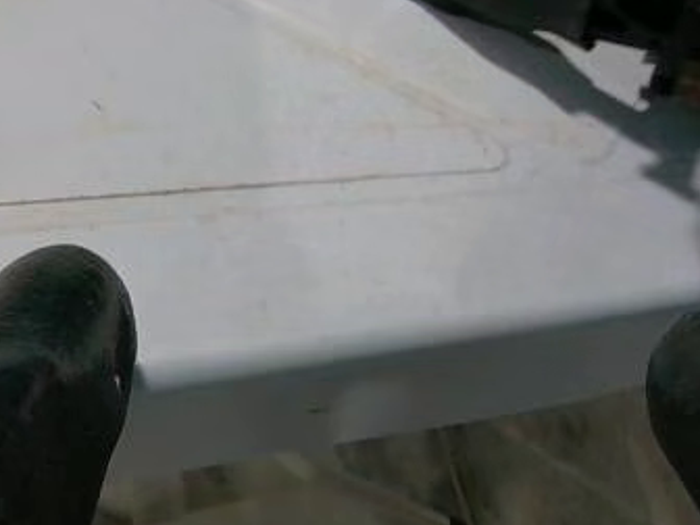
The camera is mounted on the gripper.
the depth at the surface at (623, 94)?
Depth: 17.9 centimetres.

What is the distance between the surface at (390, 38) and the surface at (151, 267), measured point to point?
About 7.6 centimetres.

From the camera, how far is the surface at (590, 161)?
The surface at (590, 161) sits about 16.5 centimetres away.

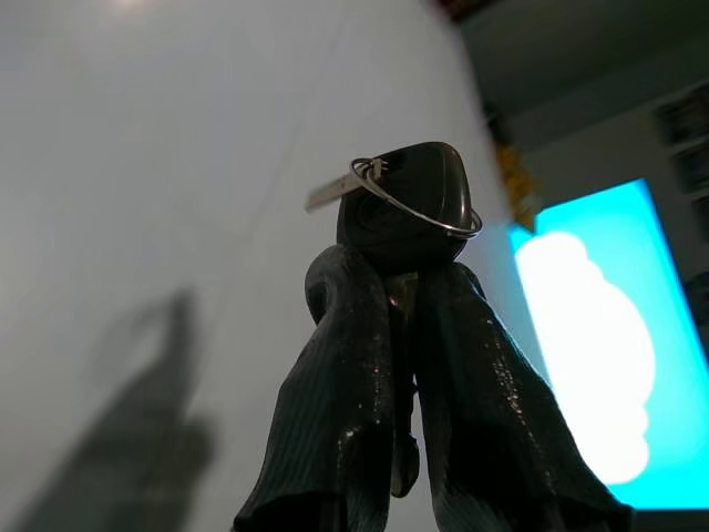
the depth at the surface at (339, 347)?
Depth: 6.4 centimetres.

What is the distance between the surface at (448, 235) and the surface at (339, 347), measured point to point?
About 3.2 centimetres.

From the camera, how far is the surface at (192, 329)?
The surface at (192, 329) sits about 13.4 centimetres away.

